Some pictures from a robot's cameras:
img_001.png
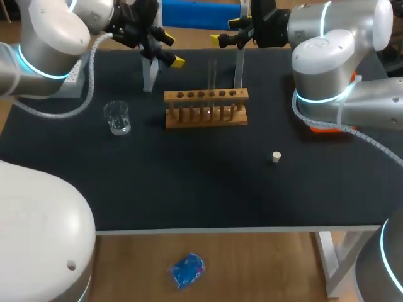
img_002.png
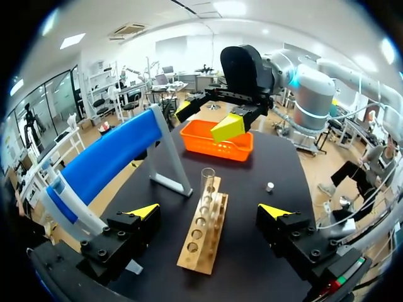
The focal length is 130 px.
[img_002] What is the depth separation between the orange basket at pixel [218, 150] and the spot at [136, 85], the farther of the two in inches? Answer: Close to 82 inches.
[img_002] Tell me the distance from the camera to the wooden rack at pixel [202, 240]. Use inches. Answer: It's 9 inches away.
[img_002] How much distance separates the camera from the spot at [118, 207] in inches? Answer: I'd estimate 13 inches.
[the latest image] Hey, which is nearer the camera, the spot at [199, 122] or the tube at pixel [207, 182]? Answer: The tube at pixel [207, 182] is nearer the lens.
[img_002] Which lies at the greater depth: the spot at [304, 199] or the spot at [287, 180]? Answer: The spot at [287, 180], it's more distant.
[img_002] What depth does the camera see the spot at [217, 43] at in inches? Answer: The depth is 141 inches.
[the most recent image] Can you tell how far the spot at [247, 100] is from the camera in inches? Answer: Roughly 7 inches.
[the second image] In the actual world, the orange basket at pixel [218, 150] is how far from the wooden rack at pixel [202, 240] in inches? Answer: Best guess: 14 inches.
